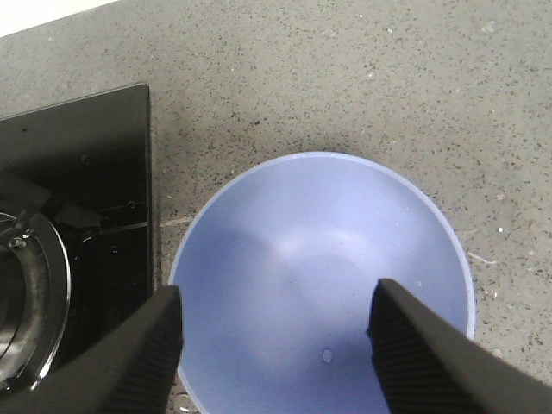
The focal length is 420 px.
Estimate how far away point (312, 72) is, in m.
0.337
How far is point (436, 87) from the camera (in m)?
0.307
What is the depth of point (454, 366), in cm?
7.3
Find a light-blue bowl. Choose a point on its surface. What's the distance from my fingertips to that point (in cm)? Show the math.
Where the fingertips would meet: at (281, 312), depth ≈ 11.7 cm
Light-blue bowl: at (282, 259), depth ≈ 28.1 cm
Ahead = object depth − fingertip depth = 28.1 − 11.7 = 16.4 cm
Right of the fingertips ≈ 0.1 cm
Down from the fingertips ≈ 0.9 cm
Distance = √(ahead² + right² + down²) = √(16.4² + 0.1² + 0.9²) = 16.4 cm
